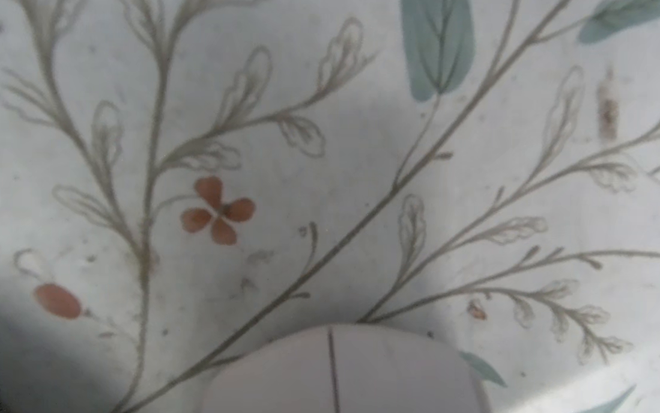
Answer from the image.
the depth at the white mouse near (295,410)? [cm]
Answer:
7.1 cm
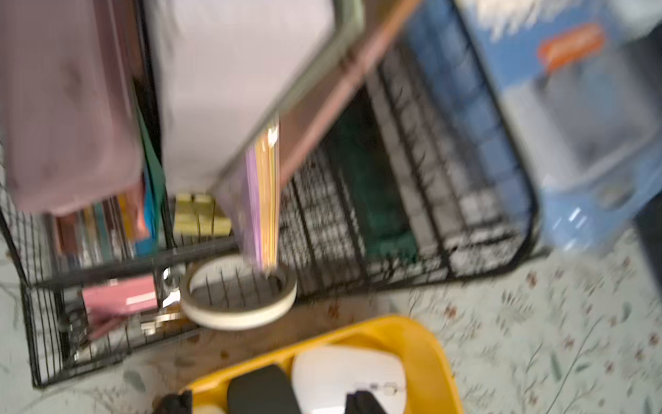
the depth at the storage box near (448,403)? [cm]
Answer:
31.9 cm
